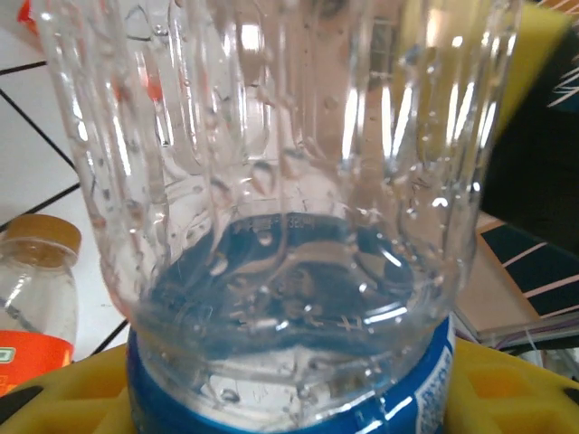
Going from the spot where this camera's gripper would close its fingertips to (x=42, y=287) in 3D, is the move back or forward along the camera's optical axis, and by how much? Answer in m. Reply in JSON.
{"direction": "forward", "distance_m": 0.137}

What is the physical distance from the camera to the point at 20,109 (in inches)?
10.55

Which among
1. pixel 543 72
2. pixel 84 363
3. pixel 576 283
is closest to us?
pixel 84 363

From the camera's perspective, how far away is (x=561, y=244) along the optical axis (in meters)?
0.116

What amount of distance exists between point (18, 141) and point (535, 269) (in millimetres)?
678

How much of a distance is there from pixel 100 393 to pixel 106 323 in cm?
20.0

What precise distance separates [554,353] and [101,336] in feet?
2.317

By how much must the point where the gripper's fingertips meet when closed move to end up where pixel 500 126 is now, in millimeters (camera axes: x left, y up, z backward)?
(-73, 67, -30)

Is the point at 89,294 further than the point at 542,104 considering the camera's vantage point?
Yes

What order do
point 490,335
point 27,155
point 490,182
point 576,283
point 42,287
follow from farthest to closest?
point 490,335
point 576,283
point 27,155
point 42,287
point 490,182

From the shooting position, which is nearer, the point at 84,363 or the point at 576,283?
the point at 84,363

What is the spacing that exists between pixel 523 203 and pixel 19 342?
22.3 cm

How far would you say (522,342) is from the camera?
0.608 metres

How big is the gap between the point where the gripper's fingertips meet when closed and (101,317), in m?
0.206

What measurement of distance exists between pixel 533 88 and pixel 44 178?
0.296 meters

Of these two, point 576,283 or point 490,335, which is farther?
point 490,335

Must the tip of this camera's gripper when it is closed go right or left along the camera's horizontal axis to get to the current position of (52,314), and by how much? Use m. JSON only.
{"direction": "left", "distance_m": 0.154}

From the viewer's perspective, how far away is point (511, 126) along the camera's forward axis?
0.123 m

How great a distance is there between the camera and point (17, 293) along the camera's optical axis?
0.221 metres

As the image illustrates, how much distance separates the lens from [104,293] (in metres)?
0.256

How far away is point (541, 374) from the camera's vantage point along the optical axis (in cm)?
7.0

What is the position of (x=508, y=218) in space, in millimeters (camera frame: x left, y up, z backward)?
(-80, 0, -129)

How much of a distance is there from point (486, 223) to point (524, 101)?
1.623 ft

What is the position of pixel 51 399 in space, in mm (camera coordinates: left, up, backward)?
(40, -31, -61)

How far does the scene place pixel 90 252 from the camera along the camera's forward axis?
261 mm

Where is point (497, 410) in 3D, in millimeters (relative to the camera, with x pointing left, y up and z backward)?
(-40, -36, -67)

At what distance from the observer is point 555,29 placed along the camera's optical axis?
0.355 ft
